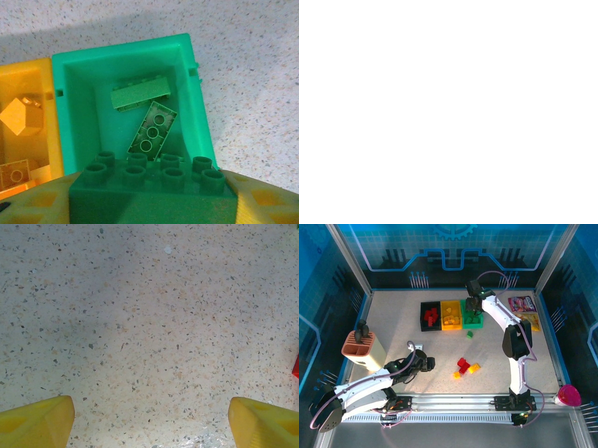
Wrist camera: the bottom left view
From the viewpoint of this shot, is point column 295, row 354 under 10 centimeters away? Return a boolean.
false
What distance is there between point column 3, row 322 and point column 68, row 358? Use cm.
Between point column 3, row 322 and point column 68, row 358, the distance is 5.3 centimeters.
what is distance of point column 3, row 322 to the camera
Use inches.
Measured from the camera, point column 3, row 322 is 5.5 inches away.
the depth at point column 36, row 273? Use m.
Point column 36, row 273 has a depth from the camera of 0.153 meters.
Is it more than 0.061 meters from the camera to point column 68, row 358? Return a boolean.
true
